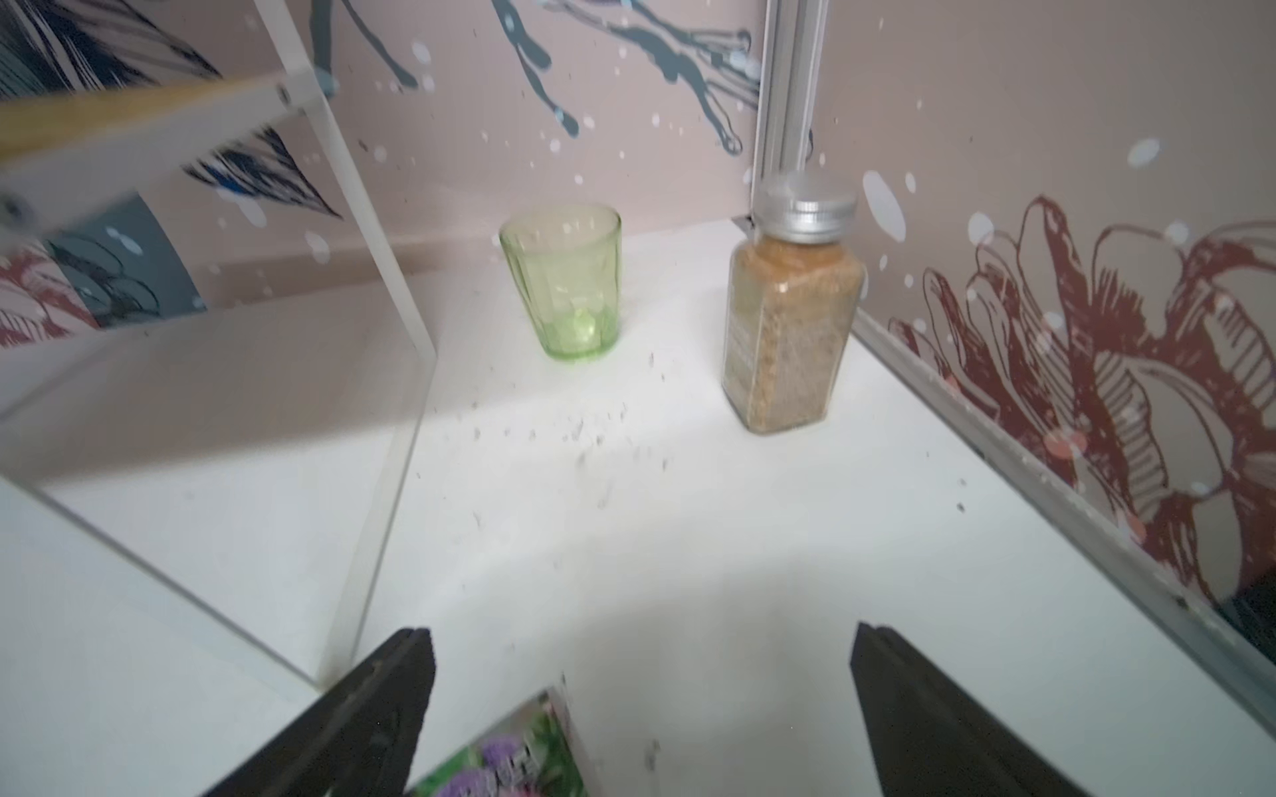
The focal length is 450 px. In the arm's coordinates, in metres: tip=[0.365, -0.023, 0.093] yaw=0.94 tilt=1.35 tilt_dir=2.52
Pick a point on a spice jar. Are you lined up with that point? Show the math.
Spice jar: at (790, 311)
Where the gripper would land if lowered straight down: (648, 768)
Error right in the picture ~ 0.066 m
Error up in the picture ~ 0.137 m
Picture right, in the arm's axes = (cos(yaw), sin(yaw)) = (cos(0.94), sin(0.94)) = (0.590, 0.808)
Picture up, in the arm's axes = (-sin(yaw), cos(yaw)) = (-0.808, 0.590)
Move = error right * picture right + error up * picture up = 0.066 * (0.590, 0.808) + 0.137 * (-0.808, 0.590) = (-0.072, 0.134) m
Goal = tip + move = (0.365, -0.023) + (-0.072, 0.134) = (0.293, 0.111) m
Length of the move = sqrt((-0.072)**2 + 0.134**2) = 0.152 m
Lined up (within 0.02 m)? 0.152 >= 0.02, so no
